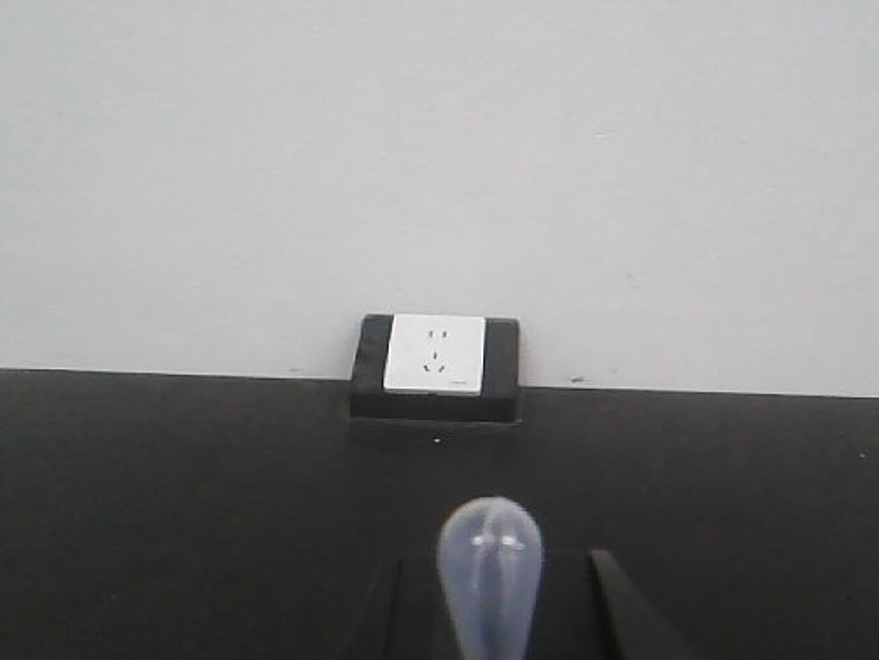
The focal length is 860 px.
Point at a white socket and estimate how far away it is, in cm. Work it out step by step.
Pixel: (436, 354)
Opposite edges: (388, 353), (483, 357)
Size in the image = sqrt((483 - 388)**2 + (357 - 353)**2) = 95 px
True size ~ 8.5 cm
Depth = focal length * true size / size in the image = 860 * 8.5 / 95 = 76.9 cm
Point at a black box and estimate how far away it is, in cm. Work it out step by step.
Pixel: (366, 370)
Opposite edges: (353, 366), (519, 373)
Size in the image = sqrt((519 - 353)**2 + (373 - 366)**2) = 166 px
True size ~ 14.9 cm
Depth = focal length * true size / size in the image = 860 * 14.9 / 166 = 77.2 cm
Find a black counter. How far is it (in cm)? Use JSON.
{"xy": [146, 522], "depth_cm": 59.1}
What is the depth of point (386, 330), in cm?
79.9
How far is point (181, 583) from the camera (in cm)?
52.8
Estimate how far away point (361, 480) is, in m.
0.654
